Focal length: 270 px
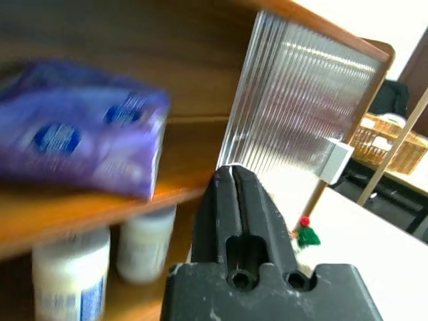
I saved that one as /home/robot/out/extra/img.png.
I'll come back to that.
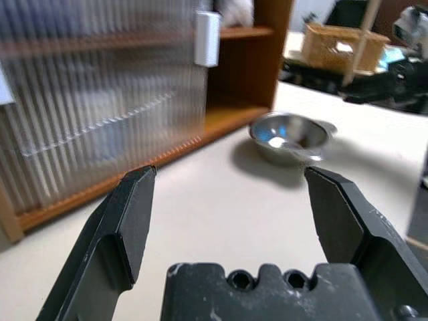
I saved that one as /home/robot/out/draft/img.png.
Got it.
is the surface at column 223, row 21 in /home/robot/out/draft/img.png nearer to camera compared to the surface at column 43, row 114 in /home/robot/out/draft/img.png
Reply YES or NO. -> NO
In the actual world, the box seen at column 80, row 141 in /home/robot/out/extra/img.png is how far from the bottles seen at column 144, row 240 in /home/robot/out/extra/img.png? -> 130 mm
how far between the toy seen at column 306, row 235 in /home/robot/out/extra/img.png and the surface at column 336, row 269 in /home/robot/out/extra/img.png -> 292 mm
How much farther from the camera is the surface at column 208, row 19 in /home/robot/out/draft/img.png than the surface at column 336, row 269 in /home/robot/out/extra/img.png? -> 246 mm
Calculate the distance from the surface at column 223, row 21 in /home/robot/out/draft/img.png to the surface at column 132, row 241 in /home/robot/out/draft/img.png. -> 400 mm
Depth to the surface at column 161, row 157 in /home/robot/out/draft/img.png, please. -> 346 mm
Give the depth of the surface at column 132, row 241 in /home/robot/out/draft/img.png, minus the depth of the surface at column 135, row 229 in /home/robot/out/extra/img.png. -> -172 mm
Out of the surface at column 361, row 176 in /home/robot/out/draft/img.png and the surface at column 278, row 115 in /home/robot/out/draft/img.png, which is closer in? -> The surface at column 361, row 176 in /home/robot/out/draft/img.png
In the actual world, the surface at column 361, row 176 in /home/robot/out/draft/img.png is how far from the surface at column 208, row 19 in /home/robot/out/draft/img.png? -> 288 mm
